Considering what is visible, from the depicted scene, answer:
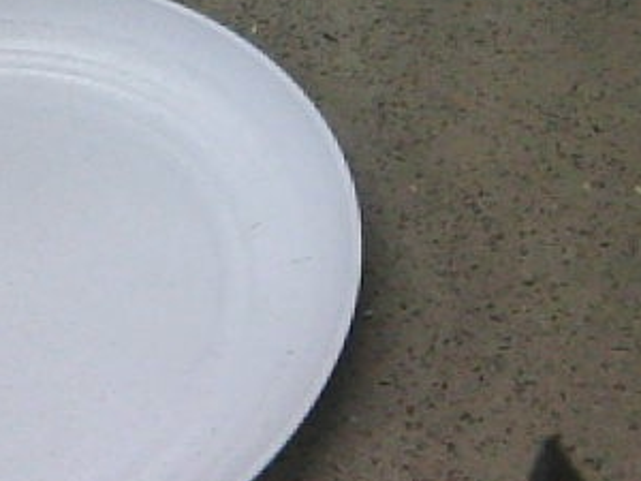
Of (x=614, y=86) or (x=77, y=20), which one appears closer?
(x=77, y=20)

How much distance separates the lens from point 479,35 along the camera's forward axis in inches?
15.55

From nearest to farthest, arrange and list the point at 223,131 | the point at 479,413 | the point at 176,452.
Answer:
the point at 176,452, the point at 479,413, the point at 223,131

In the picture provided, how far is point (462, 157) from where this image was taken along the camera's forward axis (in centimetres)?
35.3

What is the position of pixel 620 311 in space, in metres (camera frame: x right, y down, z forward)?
(0.088, 0.021, 0.315)

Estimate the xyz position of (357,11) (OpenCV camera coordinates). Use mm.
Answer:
(14, -85, 399)

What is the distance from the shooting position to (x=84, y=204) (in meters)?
0.324

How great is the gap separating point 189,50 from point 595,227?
14.0cm

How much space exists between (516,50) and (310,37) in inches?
2.94

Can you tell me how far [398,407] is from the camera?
0.288 m

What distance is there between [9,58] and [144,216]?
0.258 feet

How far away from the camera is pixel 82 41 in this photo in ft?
1.149

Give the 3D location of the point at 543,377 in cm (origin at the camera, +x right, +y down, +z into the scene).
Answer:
(6.2, 3.8, 29.7)

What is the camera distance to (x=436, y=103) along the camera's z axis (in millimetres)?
369

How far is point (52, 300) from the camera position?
0.300 meters

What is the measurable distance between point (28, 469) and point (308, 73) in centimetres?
17.6

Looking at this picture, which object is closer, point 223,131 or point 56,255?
point 56,255

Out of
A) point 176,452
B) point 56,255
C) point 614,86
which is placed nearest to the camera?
point 176,452

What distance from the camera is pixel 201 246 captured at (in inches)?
12.33

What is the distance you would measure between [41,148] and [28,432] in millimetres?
104

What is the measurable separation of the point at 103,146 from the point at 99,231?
3.4 centimetres

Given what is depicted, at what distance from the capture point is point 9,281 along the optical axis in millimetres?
304

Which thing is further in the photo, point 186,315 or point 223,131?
point 223,131
